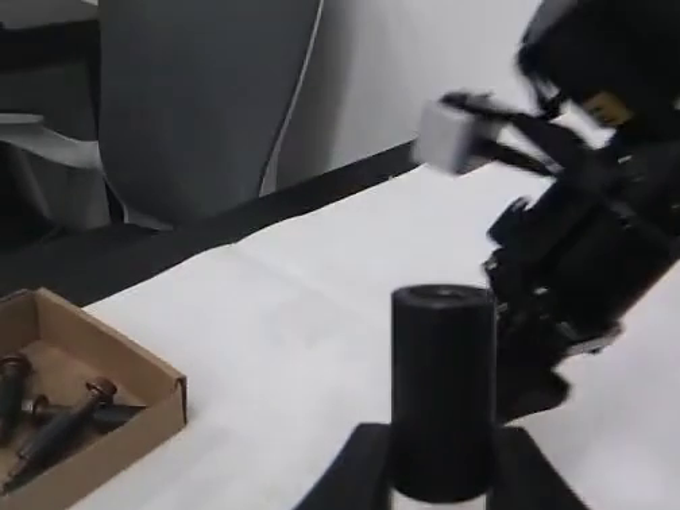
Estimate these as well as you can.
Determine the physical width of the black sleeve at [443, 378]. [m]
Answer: 0.019 meters
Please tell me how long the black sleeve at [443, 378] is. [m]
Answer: 0.039 meters
